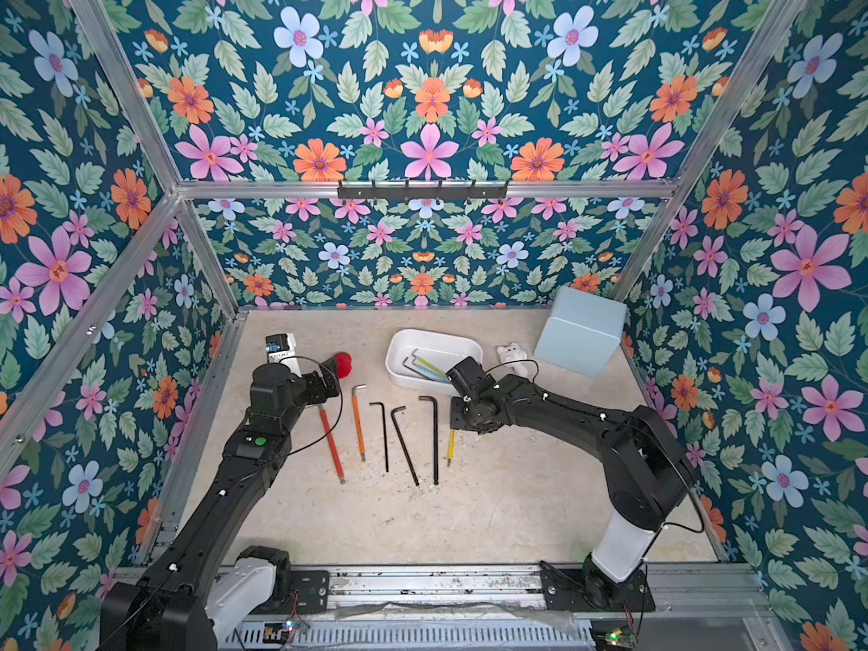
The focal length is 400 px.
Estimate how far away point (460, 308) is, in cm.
125.6
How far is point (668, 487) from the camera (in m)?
0.48
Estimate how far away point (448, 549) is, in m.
0.80
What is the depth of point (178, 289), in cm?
100.8
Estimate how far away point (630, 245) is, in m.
1.09
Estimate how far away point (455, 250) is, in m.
1.11
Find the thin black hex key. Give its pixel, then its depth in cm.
(370, 403), 101.7 cm
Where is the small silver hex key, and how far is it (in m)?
(403, 363), 1.096 m
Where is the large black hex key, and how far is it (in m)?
(436, 463), 0.912 m
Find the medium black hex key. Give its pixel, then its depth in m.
(403, 441), 0.952 m
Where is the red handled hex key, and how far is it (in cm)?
(342, 479), 89.2 cm
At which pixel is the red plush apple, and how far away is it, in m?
(342, 359), 1.096 m
